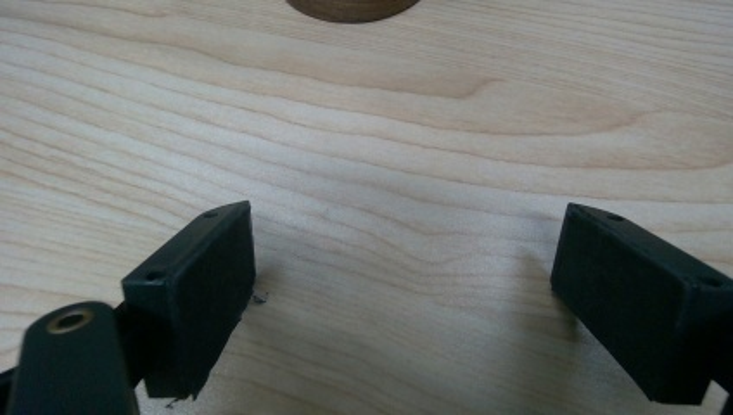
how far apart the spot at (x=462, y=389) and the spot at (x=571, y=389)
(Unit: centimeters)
Approximately 2.6 centimeters.
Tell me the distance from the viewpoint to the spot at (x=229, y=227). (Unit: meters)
0.077 meters.
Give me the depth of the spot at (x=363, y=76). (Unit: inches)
About 5.3 inches from the camera.
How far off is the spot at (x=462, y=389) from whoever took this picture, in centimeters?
It's 8.8 centimeters away.
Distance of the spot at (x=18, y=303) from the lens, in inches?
Around 3.9 inches.
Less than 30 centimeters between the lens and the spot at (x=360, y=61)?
yep
